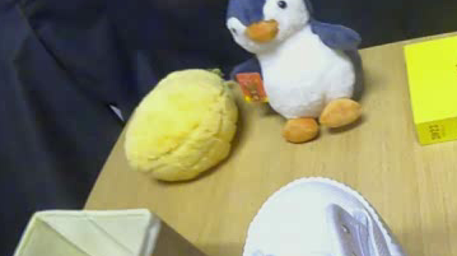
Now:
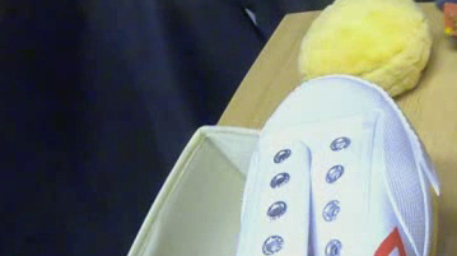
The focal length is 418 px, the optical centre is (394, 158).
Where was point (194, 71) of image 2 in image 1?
[71, 169]
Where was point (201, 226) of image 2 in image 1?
out of view
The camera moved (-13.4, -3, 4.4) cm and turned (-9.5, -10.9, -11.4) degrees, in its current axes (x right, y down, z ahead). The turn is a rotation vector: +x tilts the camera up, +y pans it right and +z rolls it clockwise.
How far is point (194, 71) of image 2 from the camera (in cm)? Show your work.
In image 1: (71, 169)
Lens distortion: too large to triangulate
Depth ≈ 87.5 cm
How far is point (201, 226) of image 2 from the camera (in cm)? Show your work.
In image 1: out of view, so can't triangulate
Depth ≈ 31.6 cm
